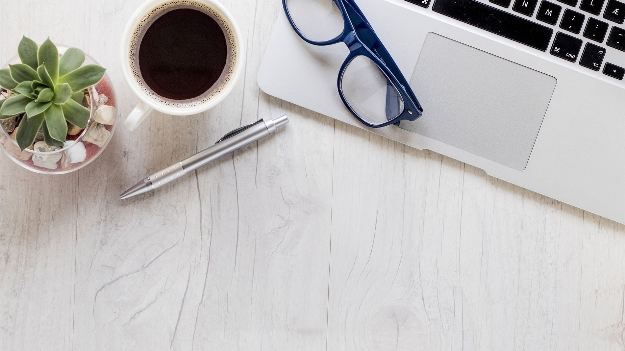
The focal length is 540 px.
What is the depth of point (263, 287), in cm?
45.8
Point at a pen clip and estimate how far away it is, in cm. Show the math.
Position in the image: (237, 131)
Edge pixels: (215, 143), (262, 118)
Size in the image = sqrt((262 - 215)^2 + (143 - 118)^2) = 53 px
Physical size: about 4.3 cm
Depth = focal length * physical size / size in the image = 540 * 4.3 / 53 = 43.8 cm
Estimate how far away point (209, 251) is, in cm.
45.5
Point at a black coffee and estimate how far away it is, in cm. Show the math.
Position in the image: (182, 54)
Edge pixels: (156, 92), (209, 15)
Size in the image = sqrt((209 - 156)^2 + (92 - 15)^2) = 93 px
Physical size: about 6.9 cm
Depth = focal length * physical size / size in the image = 540 * 6.9 / 93 = 40.1 cm
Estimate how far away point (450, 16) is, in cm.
42.5
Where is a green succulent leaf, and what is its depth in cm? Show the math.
Position in the image: (83, 77)
Edge pixels: (59, 82), (106, 70)
Size in the image = sqrt((106 - 59)^2 + (82 - 70)^2) = 49 px
Physical size: about 3.1 cm
Depth = focal length * physical size / size in the image = 540 * 3.1 / 49 = 34.2 cm
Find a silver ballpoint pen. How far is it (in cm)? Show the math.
Position in the image: (208, 155)
Edge pixels: (119, 196), (286, 116)
Size in the image = sqrt((286 - 119)^2 + (196 - 116)^2) = 185 px
Physical size: about 14.9 cm
Depth = focal length * physical size / size in the image = 540 * 14.9 / 185 = 43.5 cm
